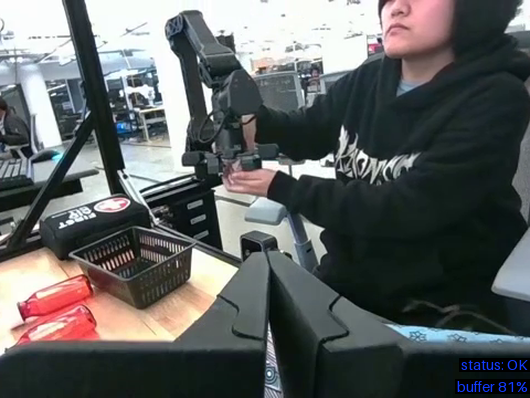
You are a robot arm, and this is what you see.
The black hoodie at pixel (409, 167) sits 54.9 cm from the camera.
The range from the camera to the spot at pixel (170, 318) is 40.7 cm.
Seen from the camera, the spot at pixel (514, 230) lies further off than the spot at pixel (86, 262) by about 8.7 cm.
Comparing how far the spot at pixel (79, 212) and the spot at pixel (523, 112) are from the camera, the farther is the spot at pixel (79, 212).
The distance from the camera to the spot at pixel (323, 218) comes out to 58.2 cm.
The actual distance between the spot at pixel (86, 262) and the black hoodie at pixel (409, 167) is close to 48.4 cm.
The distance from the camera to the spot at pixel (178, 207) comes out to 89.4 cm.
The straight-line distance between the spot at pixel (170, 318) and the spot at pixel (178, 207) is 51.4 cm.
